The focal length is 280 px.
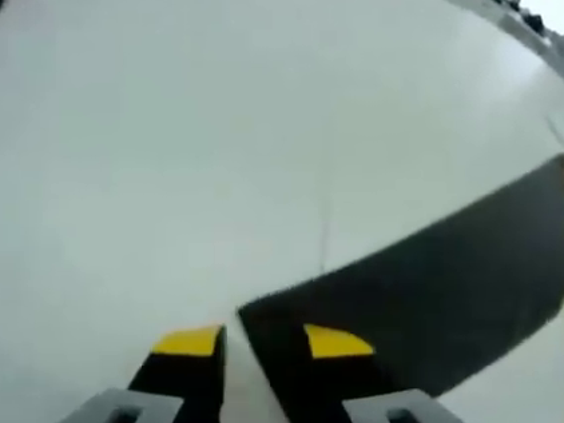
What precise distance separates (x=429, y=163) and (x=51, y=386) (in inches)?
11.13

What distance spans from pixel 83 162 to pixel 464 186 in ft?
0.91

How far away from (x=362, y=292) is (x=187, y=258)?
0.296ft

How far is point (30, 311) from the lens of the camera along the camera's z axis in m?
0.10

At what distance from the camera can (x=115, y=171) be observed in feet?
0.50

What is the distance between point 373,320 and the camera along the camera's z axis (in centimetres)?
13.0

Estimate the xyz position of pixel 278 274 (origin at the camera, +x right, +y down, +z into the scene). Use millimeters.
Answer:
(-1, 31, 139)

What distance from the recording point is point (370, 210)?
16.5 cm

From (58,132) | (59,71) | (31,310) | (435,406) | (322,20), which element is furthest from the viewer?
(322,20)

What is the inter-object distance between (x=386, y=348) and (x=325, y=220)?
0.254 feet

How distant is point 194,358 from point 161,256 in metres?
0.06

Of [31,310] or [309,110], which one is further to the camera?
[309,110]

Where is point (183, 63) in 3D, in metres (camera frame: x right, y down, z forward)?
(-0.082, -0.127, 0.208)

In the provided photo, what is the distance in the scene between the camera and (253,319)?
0.12 meters

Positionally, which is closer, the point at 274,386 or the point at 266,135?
the point at 274,386

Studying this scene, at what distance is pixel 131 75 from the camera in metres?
0.20

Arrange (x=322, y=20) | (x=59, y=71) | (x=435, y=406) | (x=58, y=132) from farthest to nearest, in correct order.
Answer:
(x=322, y=20)
(x=59, y=71)
(x=58, y=132)
(x=435, y=406)

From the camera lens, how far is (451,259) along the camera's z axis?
15.3 centimetres

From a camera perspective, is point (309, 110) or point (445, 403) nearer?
point (445, 403)

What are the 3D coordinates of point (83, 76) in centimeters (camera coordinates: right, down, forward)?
(-17.8, -12.4, 19.0)

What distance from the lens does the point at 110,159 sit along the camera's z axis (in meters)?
0.15

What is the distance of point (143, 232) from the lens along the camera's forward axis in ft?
0.45

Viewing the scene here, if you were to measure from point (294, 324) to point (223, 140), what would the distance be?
0.383ft
